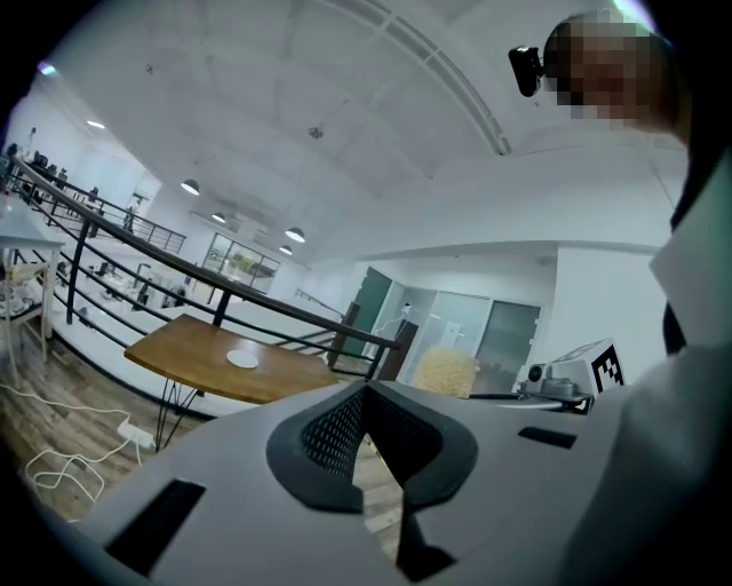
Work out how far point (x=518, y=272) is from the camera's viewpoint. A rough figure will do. 2.7 metres.
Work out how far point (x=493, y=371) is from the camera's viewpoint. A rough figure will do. 2.5 metres.
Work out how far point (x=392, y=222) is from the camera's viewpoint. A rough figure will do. 2.9 metres.
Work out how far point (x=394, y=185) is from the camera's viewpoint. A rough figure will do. 3.2 metres.
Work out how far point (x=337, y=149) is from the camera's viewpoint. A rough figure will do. 2.7 metres.
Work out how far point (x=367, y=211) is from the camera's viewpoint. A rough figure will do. 4.0 metres.
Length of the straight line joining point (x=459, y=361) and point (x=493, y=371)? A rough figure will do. 3.5 metres.
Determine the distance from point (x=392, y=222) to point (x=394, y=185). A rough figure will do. 1.0 metres.
